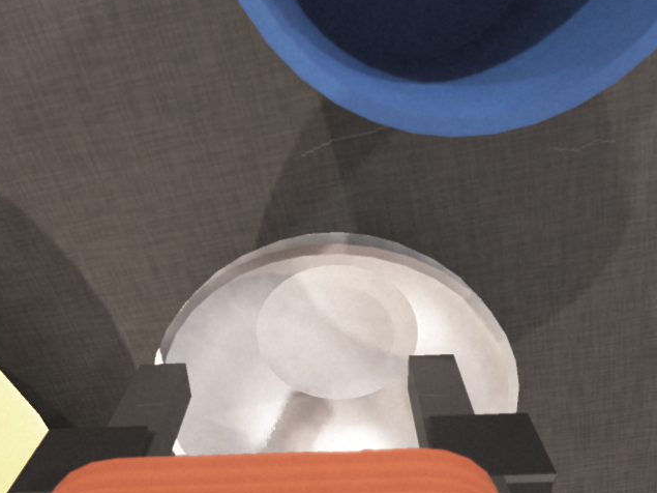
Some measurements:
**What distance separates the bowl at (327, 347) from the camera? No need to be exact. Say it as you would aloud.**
two hundred two millimetres

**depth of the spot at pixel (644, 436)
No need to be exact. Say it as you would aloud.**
two hundred twenty-two millimetres

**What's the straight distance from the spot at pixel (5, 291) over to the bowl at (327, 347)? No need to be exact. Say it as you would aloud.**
one hundred twenty-one millimetres

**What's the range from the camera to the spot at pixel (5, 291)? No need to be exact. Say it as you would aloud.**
two hundred millimetres

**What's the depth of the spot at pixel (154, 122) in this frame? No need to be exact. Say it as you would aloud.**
one hundred seventy millimetres

